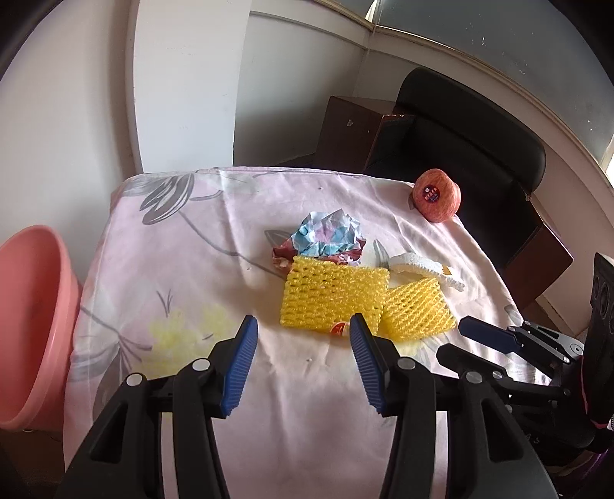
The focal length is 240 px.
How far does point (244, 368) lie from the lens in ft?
0.30

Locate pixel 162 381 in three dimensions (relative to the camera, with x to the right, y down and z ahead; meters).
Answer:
(-0.055, 0.047, 0.070)

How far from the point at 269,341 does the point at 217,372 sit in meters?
0.10

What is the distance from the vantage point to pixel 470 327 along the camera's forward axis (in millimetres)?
156

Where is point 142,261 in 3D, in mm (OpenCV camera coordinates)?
(-152, 1, 182)

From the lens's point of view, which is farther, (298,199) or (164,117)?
(164,117)

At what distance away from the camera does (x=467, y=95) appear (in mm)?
680

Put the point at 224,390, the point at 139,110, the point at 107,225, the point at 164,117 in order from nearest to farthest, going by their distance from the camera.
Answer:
the point at 224,390 → the point at 107,225 → the point at 139,110 → the point at 164,117

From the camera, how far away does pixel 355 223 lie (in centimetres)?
25.8

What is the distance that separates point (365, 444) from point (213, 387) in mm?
126

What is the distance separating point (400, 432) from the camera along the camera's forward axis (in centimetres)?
4.7

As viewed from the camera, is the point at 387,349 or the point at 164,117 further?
the point at 164,117

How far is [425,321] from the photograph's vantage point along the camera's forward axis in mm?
188

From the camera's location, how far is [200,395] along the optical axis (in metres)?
0.06

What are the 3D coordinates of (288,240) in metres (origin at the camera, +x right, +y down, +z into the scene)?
(-0.016, -0.018, 0.215)

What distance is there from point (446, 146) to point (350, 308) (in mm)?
1007

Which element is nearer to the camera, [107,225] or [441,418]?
[441,418]

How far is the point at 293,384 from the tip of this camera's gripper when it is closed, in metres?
0.06

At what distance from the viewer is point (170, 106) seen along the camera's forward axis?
1.210 ft

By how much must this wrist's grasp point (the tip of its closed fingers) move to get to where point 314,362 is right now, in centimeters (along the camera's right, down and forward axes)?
(0.6, 4.0, 3.3)

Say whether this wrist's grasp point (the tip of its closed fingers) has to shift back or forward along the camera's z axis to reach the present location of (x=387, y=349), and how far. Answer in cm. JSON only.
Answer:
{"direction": "back", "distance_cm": 4.3}

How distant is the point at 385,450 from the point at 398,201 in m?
0.32

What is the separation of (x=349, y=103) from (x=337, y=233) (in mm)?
546

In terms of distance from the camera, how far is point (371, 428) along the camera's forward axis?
0.13m

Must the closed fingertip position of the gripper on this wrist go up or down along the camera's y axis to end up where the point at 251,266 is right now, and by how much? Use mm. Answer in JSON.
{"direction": "up", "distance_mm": 29}

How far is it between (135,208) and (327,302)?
0.23 m

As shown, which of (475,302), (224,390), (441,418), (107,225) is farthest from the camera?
(475,302)
